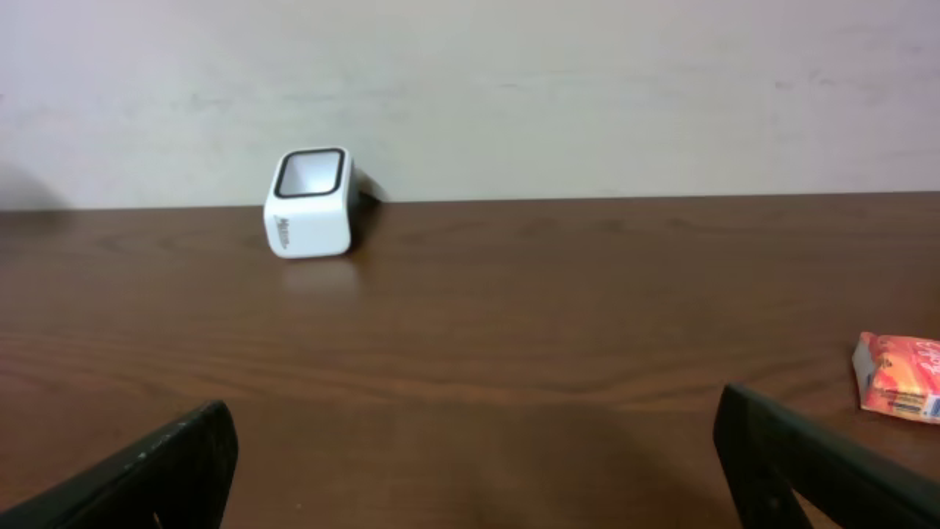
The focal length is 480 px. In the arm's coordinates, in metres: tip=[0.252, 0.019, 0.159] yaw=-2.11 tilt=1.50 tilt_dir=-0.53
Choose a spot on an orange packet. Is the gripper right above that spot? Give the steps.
Orange packet: pixel (896, 360)
Where the gripper would land: below the picture
Error right in the picture ≈ 0.254 m
Error up in the picture ≈ 0.161 m
Picture right, in the arm's axes = (cos(yaw), sin(yaw)) = (cos(-2.11), sin(-2.11)) = (-0.513, -0.858)
Picture up, in the arm's axes = (-sin(yaw), cos(yaw)) = (0.858, -0.513)
Move = error right × picture right + error up × picture up = 0.254 × (-0.513, -0.858) + 0.161 × (0.858, -0.513) = (0.008, -0.301) m
Goal = tip + move = (0.252, 0.019) + (0.008, -0.301) = (0.260, -0.282) m
Distance to move = √(0.008² + (-0.301)²) = 0.301 m
Lined up (within 0.02 m)? 0.301 ≥ 0.02, so no
